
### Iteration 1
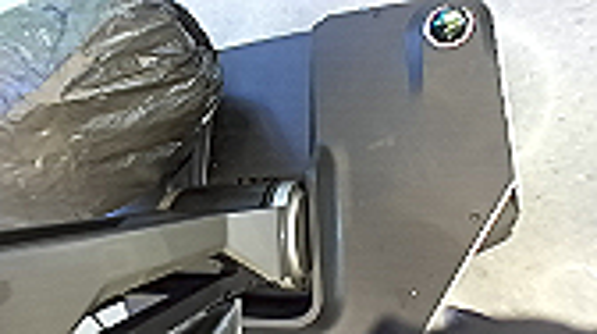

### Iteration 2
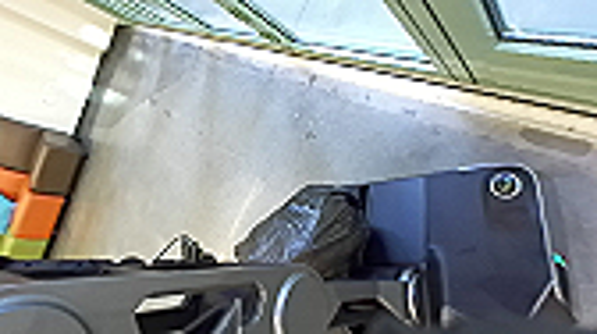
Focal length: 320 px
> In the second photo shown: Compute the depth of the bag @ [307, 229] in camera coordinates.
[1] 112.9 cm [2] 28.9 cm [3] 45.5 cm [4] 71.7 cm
4
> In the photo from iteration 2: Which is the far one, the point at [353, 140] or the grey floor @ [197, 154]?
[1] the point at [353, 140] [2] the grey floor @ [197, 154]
2
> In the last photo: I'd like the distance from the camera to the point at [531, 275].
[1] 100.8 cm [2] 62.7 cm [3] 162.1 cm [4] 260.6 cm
2
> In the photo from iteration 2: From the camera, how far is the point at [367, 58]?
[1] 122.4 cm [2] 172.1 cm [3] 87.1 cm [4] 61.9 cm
1
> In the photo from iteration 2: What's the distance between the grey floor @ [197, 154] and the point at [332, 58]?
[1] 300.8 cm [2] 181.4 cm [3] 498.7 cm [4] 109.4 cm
4
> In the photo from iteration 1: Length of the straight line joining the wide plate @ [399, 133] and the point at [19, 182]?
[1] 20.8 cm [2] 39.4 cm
2
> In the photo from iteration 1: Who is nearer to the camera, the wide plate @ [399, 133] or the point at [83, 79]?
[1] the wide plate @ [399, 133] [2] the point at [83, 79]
2
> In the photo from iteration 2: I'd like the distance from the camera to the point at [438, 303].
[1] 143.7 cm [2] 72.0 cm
2
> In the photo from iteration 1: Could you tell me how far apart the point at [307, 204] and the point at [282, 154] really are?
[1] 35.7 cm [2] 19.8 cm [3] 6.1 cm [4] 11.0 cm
4
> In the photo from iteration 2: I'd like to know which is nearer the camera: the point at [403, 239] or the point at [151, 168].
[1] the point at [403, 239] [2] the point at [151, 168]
1
